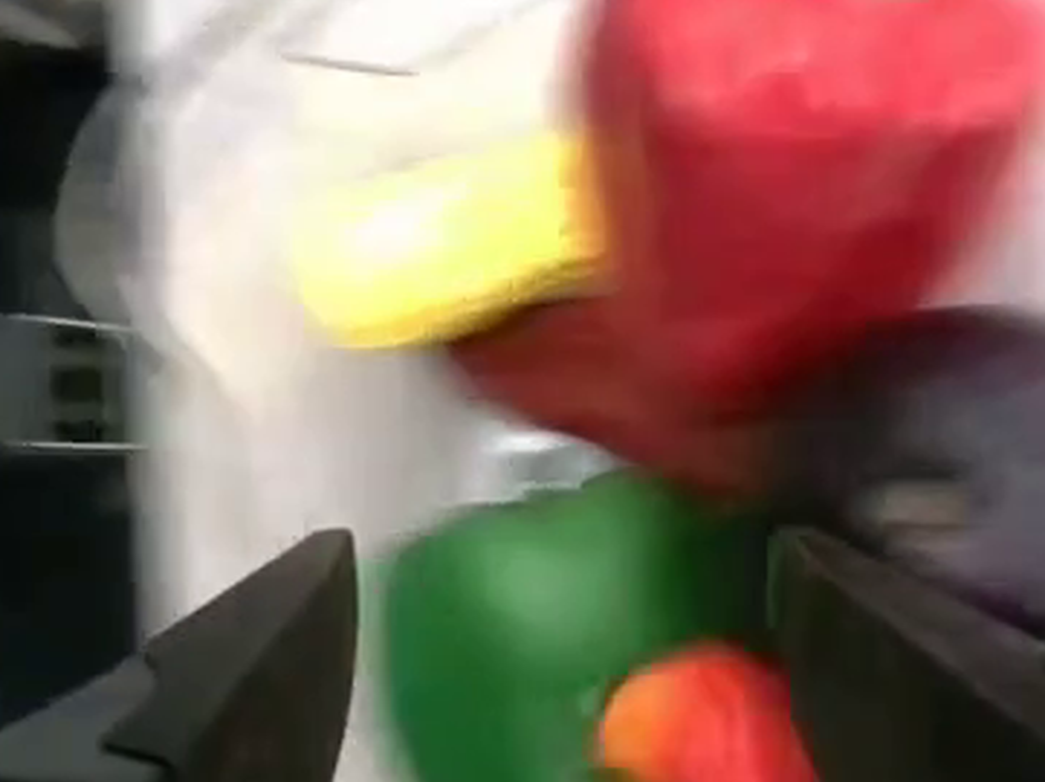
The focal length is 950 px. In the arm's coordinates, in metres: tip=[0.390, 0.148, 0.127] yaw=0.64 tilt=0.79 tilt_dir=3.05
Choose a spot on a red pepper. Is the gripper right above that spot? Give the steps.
Red pepper: at (817, 108)
Going straight down, the gripper lands at: (743, 567)
Offset right in the image ≈ 0.025 m
Offset up in the image ≈ 0.060 m
Image right, in the arm's axes = (cos(yaw), sin(yaw)) = (cos(0.64), sin(0.64)) = (0.802, 0.597)
Image up, in the arm's axes = (-sin(yaw), cos(yaw)) = (-0.597, 0.802)
Move = offset right × image right + offset up × image up = 0.025 × (0.802, 0.597) + 0.060 × (-0.597, 0.802) = (-0.016, 0.063) m
Goal = tip + move = (0.390, 0.148) + (-0.016, 0.063) = (0.374, 0.211) m
Length of the move = √((-0.016)² + 0.063²) = 0.065 m
Lined up (within 0.02 m)? 0.065 ≥ 0.02, so no
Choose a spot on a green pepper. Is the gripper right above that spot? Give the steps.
Green pepper: at (565, 583)
Going straight down, the gripper lands at: (743, 567)
Offset right in the image ≈ -0.025 m
Offset up in the image ≈ -0.002 m
Image right, in the arm's axes = (cos(yaw), sin(yaw)) = (cos(0.64), sin(0.64)) = (0.802, 0.597)
Image up, in the arm's axes = (-sin(yaw), cos(yaw)) = (-0.597, 0.802)
Move = offset right × image right + offset up × image up = -0.025 × (0.802, 0.597) + (-0.002) × (-0.597, 0.802) = (-0.019, -0.017) m
Goal = tip + move = (0.390, 0.148) + (-0.019, -0.017) = (0.371, 0.131) m
Length of the move = √((-0.019)² + (-0.017)²) = 0.025 m
Lined up (within 0.02 m)? 0.025 ≥ 0.02, so no
